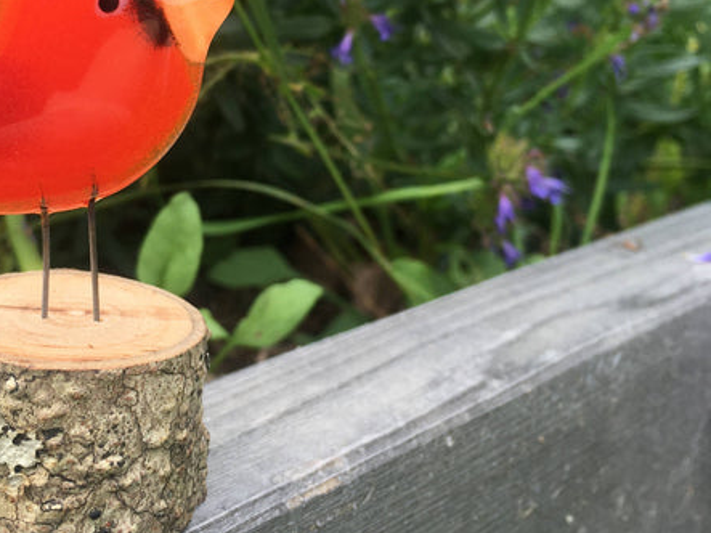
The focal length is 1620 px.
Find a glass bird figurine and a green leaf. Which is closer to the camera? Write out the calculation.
Glass bird figurine: at (50, 87), depth ≈ 29.9 cm
Green leaf: at (172, 248), depth ≈ 40.2 cm
Depths: 29.9 < 40.2
Closer to the camera: glass bird figurine
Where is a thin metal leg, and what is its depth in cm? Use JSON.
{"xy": [93, 254], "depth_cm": 31.1}
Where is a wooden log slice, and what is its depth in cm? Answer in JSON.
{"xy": [55, 424], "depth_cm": 29.5}
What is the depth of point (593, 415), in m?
0.401
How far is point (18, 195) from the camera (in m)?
0.308
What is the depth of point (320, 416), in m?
0.359
